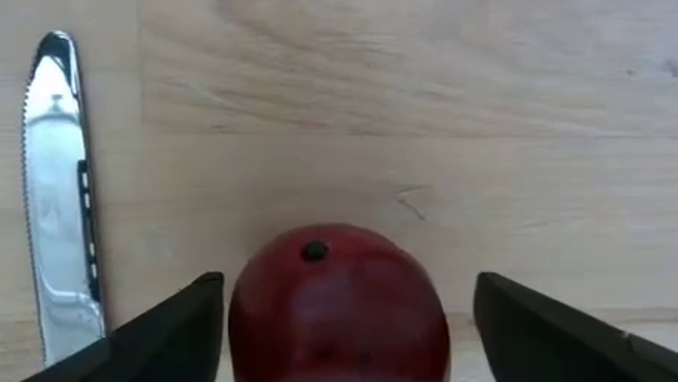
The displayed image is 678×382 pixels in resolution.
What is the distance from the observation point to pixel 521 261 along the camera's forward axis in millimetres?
130

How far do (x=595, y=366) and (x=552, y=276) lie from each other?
0.066 m

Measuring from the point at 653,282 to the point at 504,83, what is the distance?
0.072 meters

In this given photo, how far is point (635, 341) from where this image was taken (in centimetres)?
7.5

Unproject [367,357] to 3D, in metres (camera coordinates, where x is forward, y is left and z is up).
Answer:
(0.087, -0.005, -0.030)

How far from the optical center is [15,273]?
0.115m

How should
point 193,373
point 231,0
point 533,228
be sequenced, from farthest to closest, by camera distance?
point 533,228 > point 231,0 > point 193,373

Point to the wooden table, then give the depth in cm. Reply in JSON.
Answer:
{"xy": [447, 68], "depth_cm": 11.4}

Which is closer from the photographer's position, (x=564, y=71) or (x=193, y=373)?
(x=193, y=373)

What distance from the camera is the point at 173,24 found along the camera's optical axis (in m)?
0.105

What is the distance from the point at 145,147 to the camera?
111 millimetres

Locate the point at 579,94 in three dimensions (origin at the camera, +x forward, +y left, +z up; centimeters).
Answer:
(12.0, -5.7, 2.3)

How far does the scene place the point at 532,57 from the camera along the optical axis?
11.6cm

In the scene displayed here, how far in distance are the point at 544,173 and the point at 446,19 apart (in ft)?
0.150

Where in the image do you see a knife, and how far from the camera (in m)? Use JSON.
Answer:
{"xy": [67, 202], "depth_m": 0.111}

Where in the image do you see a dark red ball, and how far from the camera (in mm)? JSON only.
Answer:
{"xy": [338, 338], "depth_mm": 86}

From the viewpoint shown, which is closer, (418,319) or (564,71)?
(418,319)

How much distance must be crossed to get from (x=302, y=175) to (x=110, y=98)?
1.90 inches

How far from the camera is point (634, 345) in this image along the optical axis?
0.073m

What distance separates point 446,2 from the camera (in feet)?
0.362
